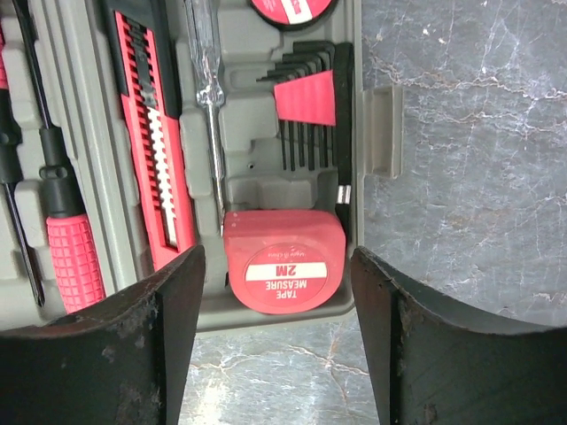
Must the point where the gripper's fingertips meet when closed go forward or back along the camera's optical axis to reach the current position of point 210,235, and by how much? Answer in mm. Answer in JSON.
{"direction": "forward", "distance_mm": 40}

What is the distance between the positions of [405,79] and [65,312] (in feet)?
0.74

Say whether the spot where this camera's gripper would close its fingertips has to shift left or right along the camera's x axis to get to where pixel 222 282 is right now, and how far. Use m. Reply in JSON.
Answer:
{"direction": "left", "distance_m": 0.031}

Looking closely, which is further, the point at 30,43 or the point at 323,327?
the point at 323,327

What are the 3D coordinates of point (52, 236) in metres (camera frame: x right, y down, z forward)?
(-0.112, 0.011, 0.168)

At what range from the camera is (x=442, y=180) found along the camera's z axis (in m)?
0.21

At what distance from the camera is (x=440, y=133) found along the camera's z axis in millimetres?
199

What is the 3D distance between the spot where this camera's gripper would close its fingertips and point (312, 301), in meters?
0.04

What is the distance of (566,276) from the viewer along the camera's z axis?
233 mm

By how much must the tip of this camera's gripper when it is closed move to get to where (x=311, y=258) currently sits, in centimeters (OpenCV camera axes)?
(1.6, 0.4, 1.7)

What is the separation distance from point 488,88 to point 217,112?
6.02 inches

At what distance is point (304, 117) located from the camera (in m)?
0.17

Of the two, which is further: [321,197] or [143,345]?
[321,197]

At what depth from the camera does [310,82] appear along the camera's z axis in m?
0.17

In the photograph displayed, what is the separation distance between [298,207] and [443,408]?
4.93 inches

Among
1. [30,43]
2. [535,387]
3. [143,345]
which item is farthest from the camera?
[30,43]

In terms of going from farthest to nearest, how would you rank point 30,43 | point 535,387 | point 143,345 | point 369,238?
point 369,238
point 30,43
point 143,345
point 535,387

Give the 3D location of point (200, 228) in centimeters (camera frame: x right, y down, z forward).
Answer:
(-4.4, 0.8, 18.8)

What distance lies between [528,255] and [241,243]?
0.19m

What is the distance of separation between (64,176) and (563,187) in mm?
286

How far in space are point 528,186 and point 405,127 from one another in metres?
0.09

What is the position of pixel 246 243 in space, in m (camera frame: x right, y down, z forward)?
(-0.017, 0.014, 0.163)

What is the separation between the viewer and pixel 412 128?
0.644 feet

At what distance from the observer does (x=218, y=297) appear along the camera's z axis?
196mm

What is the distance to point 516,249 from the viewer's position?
0.22 metres

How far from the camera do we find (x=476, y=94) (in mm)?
195

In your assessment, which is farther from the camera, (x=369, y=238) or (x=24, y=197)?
(x=369, y=238)
